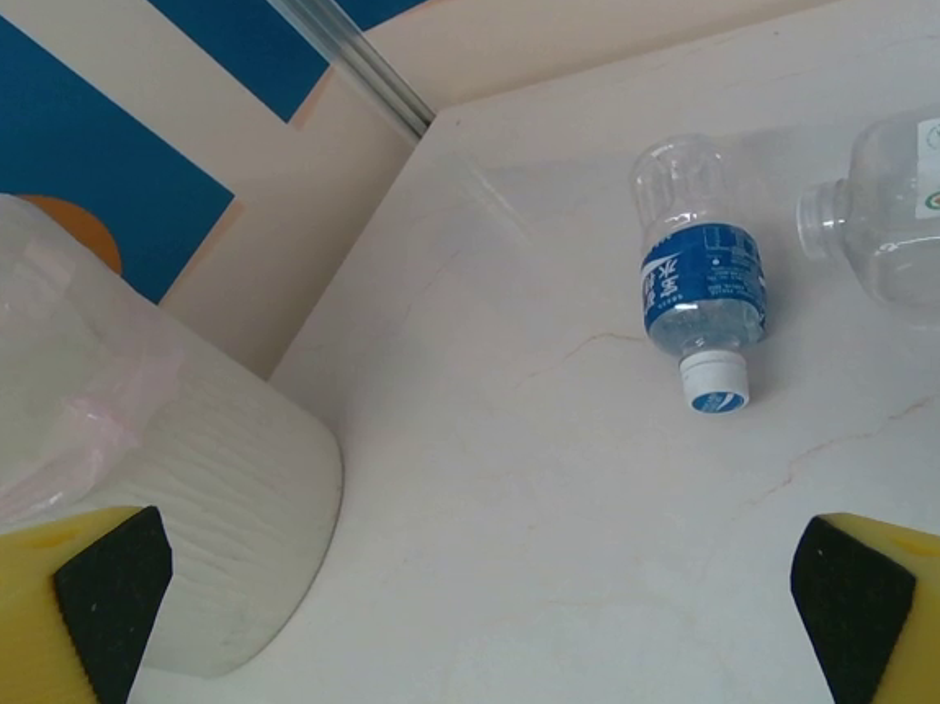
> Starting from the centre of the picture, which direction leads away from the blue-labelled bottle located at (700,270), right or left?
left
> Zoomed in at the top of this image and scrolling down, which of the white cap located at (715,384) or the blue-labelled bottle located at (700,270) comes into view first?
the blue-labelled bottle
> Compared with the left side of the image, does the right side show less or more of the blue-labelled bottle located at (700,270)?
more
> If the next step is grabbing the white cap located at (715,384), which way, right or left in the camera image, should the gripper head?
right
